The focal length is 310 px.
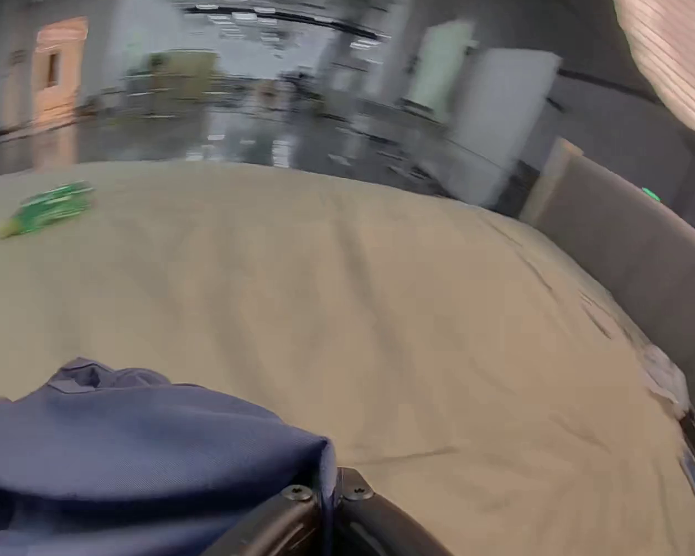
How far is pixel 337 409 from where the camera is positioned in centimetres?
24.2

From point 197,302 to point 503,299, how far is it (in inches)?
18.56

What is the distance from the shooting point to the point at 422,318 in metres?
0.387

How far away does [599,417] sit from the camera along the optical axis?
32.5cm

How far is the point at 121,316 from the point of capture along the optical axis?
0.838 feet

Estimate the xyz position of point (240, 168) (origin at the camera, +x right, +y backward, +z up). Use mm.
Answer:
(-261, -739, 283)

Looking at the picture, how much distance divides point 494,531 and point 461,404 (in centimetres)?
13.0

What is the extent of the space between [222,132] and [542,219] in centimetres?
401.6

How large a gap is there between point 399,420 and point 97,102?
702.5 centimetres

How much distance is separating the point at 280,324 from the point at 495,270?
476 millimetres

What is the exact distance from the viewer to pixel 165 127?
3.682 m

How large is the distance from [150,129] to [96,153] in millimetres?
1309

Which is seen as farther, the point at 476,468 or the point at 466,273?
the point at 466,273

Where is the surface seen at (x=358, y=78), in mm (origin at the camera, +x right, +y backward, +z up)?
(295, -6227, 4483)

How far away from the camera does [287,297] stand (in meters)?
0.347

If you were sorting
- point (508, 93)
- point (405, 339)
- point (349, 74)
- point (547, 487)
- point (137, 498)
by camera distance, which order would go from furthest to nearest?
point (349, 74)
point (508, 93)
point (405, 339)
point (547, 487)
point (137, 498)

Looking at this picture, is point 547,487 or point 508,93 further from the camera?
point 508,93

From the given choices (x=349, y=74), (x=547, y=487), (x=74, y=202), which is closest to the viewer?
(x=547, y=487)

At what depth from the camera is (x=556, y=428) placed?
28.8 centimetres

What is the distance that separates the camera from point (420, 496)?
192 mm

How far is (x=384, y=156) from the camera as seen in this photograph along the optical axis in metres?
4.401

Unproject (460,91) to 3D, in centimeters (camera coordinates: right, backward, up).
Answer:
(138.7, -335.8, 234.7)

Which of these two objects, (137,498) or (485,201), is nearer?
(137,498)
